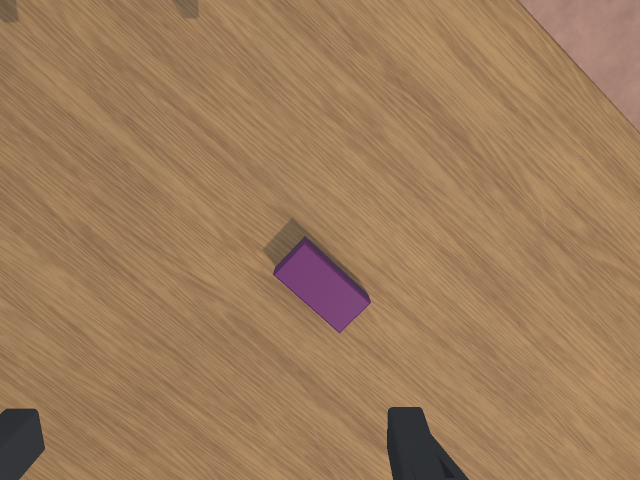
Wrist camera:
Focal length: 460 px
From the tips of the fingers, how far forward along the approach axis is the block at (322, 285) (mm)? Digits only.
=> 204
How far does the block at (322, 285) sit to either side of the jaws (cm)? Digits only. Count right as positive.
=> 3.0
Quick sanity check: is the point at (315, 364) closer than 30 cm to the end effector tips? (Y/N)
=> Y
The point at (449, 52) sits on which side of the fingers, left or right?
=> right
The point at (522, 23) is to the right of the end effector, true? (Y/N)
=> Y
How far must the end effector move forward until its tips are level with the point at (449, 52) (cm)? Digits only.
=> 23.3
